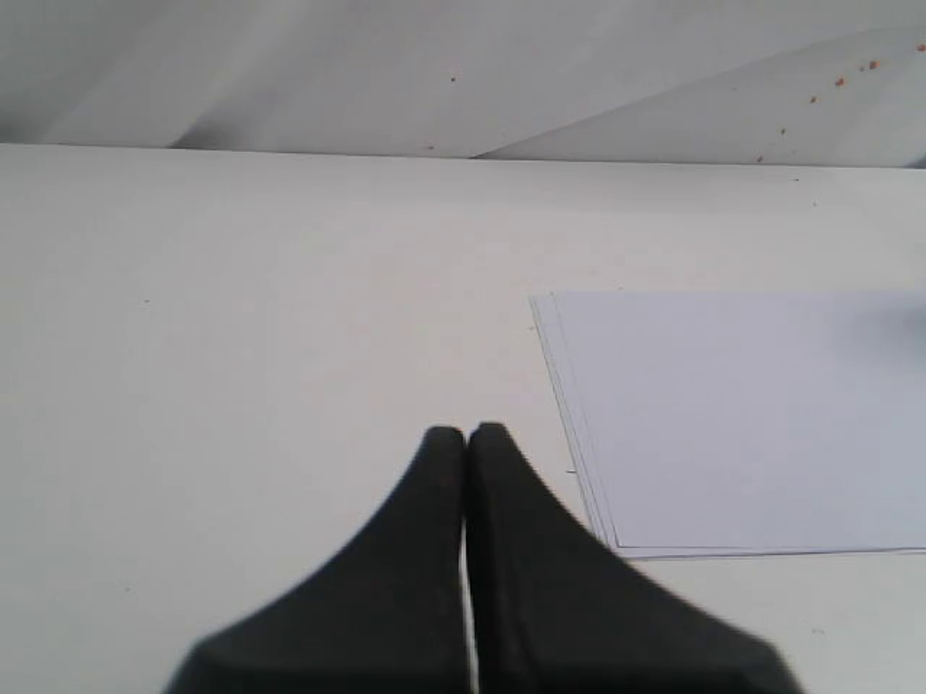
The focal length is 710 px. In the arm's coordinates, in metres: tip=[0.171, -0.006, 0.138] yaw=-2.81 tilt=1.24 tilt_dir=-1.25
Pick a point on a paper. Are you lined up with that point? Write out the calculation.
Paper: at (741, 422)
Going straight down, the gripper lands: below the picture
Offset right in the picture ≈ 0.165 m
Offset up in the picture ≈ 0.199 m
Picture right, in the arm's axes = (cos(yaw), sin(yaw)) = (cos(-2.81), sin(-2.81)) = (-0.946, -0.326)
Picture up, in the arm's axes = (-sin(yaw), cos(yaw)) = (0.326, -0.946)
Move = offset right × picture right + offset up × picture up = 0.165 × (-0.946, -0.326) + 0.199 × (0.326, -0.946) = (-0.091, -0.242) m
Target = tip + move = (0.171, -0.006) + (-0.091, -0.242) = (0.080, -0.248) m
Distance to move = √((-0.091)² + (-0.242)²) = 0.259 m
Lined up (within 0.02 m)? 0.259 ≥ 0.02, so no
